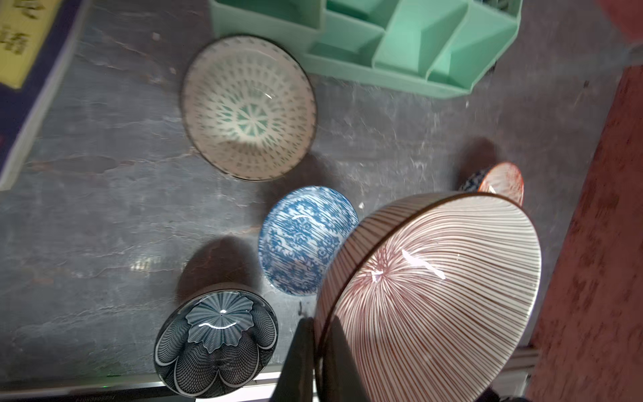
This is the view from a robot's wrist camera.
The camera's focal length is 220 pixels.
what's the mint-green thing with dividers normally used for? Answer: sorting and holding small items
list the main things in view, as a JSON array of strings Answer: ["pink-striped bowl", "blue and white bowl", "bowl with green pattern", "black patterned bowl", "small red-patterned item", "mint-green compartment tray", "purple and yellow item", "dark gripper fingers", "grey surface"]
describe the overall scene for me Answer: A wrist or gripper camera looks down at a dark grey surface with several patterned bowls on it. A large bowl with pinkish-red lines is tilted up close to the dark gripper at the bottom. A mint-green compartment tray sits along the top edge, with part of a purple and yellow item at the upper left.
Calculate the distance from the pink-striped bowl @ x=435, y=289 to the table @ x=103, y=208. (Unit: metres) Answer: ~0.297 m.
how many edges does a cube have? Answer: 12
